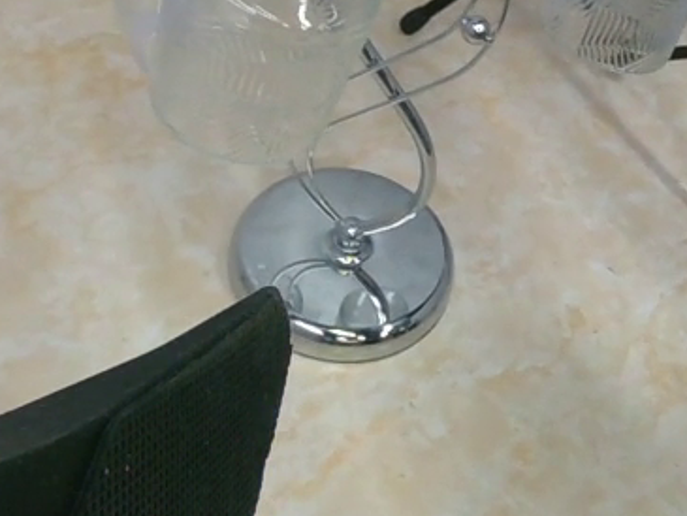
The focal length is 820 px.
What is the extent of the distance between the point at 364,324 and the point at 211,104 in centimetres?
24.9

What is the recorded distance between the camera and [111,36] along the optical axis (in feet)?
2.206

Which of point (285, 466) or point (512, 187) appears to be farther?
point (512, 187)

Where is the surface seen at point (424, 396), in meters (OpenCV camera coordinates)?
(0.052, 0.086, 0.517)

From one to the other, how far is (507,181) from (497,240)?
6.1 cm

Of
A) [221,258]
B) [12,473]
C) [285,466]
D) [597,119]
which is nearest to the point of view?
[12,473]

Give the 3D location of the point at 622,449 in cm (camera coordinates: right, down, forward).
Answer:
(17.8, 12.4, 50.8)

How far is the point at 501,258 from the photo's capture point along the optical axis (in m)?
0.587

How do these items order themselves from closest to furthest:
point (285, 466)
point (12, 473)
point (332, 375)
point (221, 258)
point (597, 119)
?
point (12, 473)
point (285, 466)
point (332, 375)
point (221, 258)
point (597, 119)

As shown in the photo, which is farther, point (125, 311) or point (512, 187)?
point (512, 187)

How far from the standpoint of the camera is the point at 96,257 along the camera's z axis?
552 millimetres

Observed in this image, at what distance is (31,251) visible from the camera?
1.803ft

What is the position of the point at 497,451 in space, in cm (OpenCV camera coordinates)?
(9.5, 11.8, 50.1)

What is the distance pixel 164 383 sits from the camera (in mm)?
103

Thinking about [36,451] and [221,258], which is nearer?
[36,451]

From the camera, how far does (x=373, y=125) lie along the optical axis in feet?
2.136

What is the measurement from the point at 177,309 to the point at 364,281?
114 millimetres

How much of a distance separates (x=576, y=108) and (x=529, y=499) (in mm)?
363

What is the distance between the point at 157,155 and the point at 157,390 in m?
0.524

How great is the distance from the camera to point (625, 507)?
0.486m

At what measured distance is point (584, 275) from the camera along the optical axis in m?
0.588

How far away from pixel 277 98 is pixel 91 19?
1.455ft

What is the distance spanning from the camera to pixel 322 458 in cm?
48.9
